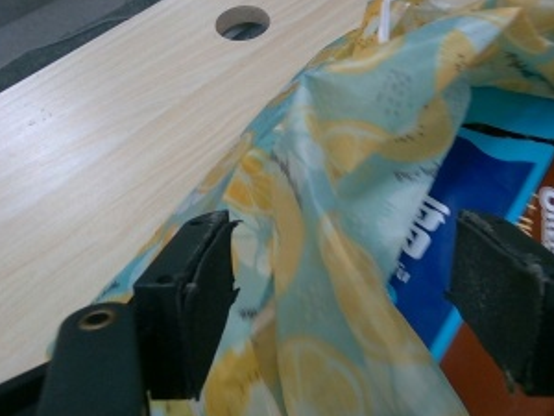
Seen from the camera, point (45, 50) lies at a depth of 141.2 centimeters.
Seen from the camera, point (488, 19) lies at a depth of 18.7 centimeters.
The straight-line distance between point (50, 128) and point (488, 19) is 30.7 centimeters.
In terms of distance to the camera, between point (15, 23) and point (95, 320) the larger belongs to point (15, 23).
From the viewpoint, point (50, 128) is farther than point (396, 58) by approximately 13.4 centimeters.
Point (388, 167) lies at roughly 17.6 centimeters from the camera.
